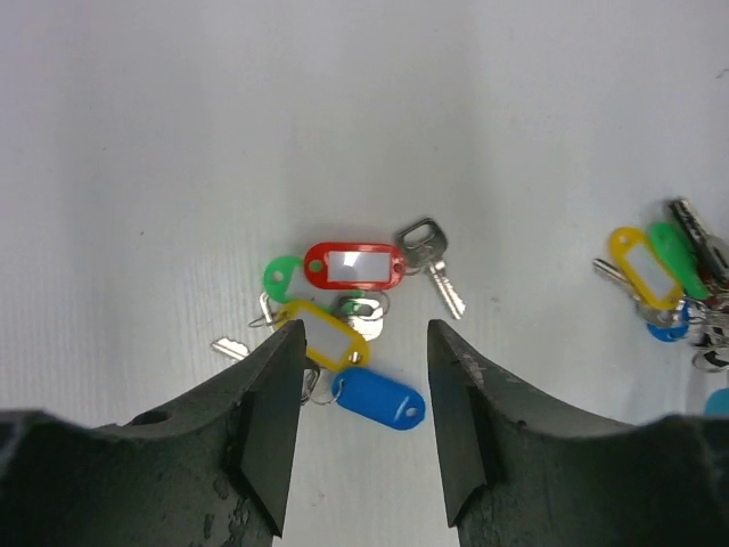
* **approach-axis distance from the fingertips to the red tag at (x=353, y=266):** 5.5 cm
* **the bare silver key at (x=429, y=254) camera distance:** 21.9 cm
* **side shift to align with the red tag at (x=353, y=266):** Left 0.6 cm
* **the bare silver key at (x=429, y=254) left/right of gripper:** Right
